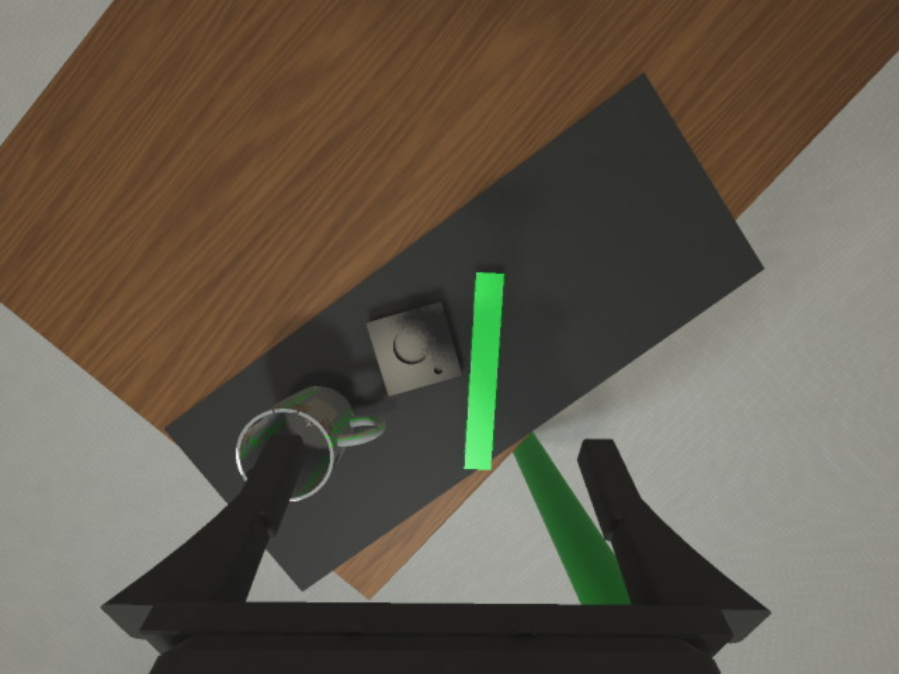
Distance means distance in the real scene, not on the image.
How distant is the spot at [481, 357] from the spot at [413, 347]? 6.8 cm
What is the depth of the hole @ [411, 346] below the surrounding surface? 0.9 cm
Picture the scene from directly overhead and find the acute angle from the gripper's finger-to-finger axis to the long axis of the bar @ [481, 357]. 88 deg
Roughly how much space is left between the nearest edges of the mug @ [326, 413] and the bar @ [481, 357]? 8.3 cm
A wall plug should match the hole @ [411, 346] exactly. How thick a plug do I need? 3.5 cm
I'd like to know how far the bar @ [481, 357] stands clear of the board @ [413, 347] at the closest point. 0.8 cm
